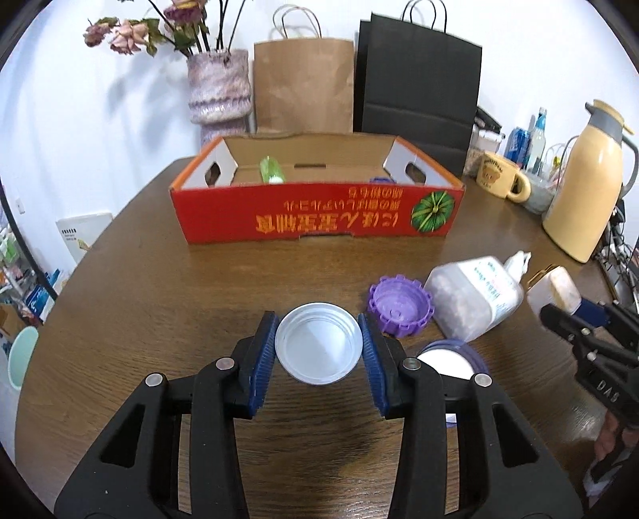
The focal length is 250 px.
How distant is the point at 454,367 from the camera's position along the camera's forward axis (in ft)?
0.487

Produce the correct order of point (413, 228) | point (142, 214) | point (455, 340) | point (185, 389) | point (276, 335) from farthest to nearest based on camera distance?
point (142, 214)
point (413, 228)
point (455, 340)
point (276, 335)
point (185, 389)

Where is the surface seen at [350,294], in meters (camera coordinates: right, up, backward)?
(0.027, -0.036, -0.208)

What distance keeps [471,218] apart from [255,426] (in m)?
0.381

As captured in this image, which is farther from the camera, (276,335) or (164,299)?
(164,299)

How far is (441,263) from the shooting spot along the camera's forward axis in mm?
243

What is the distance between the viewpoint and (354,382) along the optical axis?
5.82 inches

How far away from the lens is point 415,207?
25.0 cm

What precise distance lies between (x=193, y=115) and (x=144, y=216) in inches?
8.52

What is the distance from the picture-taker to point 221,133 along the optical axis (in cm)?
40.5

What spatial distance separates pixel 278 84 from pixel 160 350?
1.565 ft

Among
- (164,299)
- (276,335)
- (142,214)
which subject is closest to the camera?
(276,335)

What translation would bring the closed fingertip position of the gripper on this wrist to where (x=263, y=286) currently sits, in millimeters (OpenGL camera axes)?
(-48, 5, -82)

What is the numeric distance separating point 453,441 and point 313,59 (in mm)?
565

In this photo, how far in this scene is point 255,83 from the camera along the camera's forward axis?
15.80 inches

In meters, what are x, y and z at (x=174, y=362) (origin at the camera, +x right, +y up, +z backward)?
(-0.108, -0.082, -0.148)

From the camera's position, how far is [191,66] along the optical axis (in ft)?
0.992

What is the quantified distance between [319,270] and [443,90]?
1.418 ft

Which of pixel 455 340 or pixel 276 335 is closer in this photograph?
pixel 276 335

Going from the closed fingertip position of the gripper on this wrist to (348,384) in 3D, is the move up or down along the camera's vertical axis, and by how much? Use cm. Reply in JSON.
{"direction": "down", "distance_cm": 5.3}

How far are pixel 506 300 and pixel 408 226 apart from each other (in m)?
0.142

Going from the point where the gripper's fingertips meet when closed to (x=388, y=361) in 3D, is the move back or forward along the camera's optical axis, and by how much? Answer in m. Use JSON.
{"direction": "back", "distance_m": 0.056}

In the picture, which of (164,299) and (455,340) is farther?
(164,299)

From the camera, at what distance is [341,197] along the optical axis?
0.232 meters

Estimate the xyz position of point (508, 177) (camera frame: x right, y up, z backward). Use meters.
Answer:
(0.398, 0.158, -0.385)

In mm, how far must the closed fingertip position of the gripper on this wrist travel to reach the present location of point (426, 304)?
96

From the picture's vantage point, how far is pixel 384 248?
0.851ft
